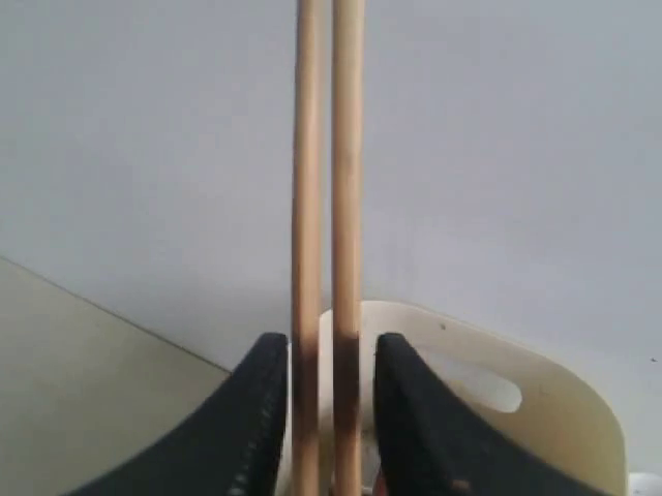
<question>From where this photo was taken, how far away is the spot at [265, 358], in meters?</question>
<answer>0.101 m.</answer>
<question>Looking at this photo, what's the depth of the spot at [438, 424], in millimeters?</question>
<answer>79 mm.</answer>
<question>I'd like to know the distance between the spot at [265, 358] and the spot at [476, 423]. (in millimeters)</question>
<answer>41 mm.</answer>
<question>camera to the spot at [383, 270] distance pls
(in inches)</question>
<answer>13.6 in.</answer>
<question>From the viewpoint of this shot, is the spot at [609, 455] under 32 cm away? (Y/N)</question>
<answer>Y.</answer>
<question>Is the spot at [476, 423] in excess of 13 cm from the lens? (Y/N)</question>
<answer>N.</answer>
